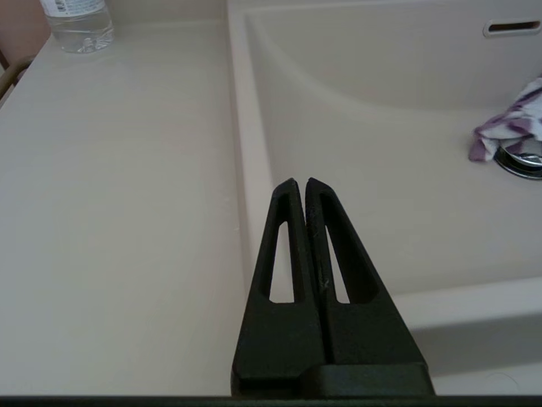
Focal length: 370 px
The distance from the camera to the point at [442, 36] comes out to 409 mm.
The actual distance between the point at [121, 234] and the counter near [77, 198] is close to 58 mm.
Of the counter near [77, 198] and the point at [541, 122], nearest the camera position is the counter near [77, 198].
The range from the camera to the point at [463, 282] is 295 mm.
The distance of the point at [541, 122] from the point at [77, 202] is about 448 mm.
The point at [173, 268] lies at a distance from the point at [512, 180] of about 357 mm.
Out of the point at [77, 202] and the point at [512, 180], the one further from the camera is the point at [512, 180].
